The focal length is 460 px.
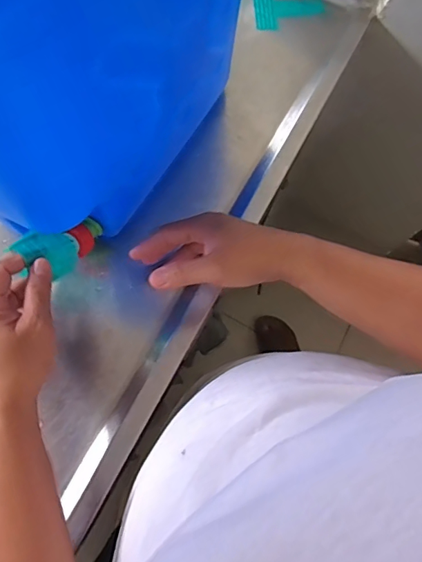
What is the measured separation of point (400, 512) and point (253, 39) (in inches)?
22.99

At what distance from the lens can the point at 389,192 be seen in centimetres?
93.7

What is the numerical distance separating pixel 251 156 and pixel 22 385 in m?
0.357

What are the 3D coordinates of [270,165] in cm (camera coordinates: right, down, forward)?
(7.0, -14.1, 53.9)

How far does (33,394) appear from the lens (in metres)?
0.382

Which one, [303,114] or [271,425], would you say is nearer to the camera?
[271,425]

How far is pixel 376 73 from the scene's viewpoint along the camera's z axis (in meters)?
0.696

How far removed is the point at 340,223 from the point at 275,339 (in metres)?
0.445

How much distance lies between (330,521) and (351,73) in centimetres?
68.9

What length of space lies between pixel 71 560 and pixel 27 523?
1.77 inches

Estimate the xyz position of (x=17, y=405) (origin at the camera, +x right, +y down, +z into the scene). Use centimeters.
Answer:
(-15.4, 9.6, 37.2)

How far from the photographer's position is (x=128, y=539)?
36.3cm

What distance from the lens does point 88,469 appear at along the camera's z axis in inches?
18.26

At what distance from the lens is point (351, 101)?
30.51 inches

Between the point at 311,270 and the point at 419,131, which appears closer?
the point at 311,270

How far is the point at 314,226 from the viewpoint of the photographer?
1.106 metres

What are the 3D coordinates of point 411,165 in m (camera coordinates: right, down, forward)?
(0.368, -0.218, 0.847)

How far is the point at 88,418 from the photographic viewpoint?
0.475 m

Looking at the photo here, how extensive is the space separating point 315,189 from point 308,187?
0.057 feet

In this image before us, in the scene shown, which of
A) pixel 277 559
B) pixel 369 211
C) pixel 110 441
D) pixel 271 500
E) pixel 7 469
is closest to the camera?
pixel 277 559

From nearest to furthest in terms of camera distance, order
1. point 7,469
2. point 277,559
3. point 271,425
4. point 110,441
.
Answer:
point 277,559 < point 271,425 < point 7,469 < point 110,441

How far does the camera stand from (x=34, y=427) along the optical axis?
0.387 meters

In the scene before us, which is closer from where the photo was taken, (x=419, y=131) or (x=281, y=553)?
(x=281, y=553)
